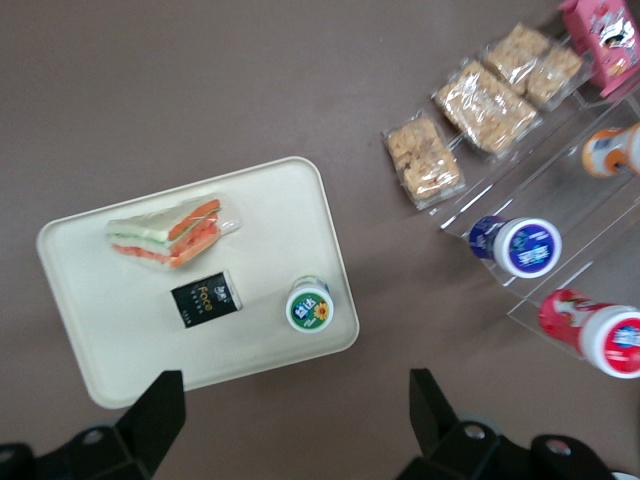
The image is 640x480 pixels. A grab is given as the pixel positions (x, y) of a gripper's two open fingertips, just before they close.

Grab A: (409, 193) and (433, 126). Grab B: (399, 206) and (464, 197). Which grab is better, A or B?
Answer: B

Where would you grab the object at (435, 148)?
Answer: [[389, 176], [452, 145]]

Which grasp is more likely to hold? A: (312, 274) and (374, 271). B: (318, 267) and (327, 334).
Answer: B

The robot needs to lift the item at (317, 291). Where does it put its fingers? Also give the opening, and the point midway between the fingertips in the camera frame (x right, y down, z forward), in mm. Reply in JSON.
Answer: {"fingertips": [[279, 301], [340, 304]], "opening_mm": 74, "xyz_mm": [-17, 75, 466]}

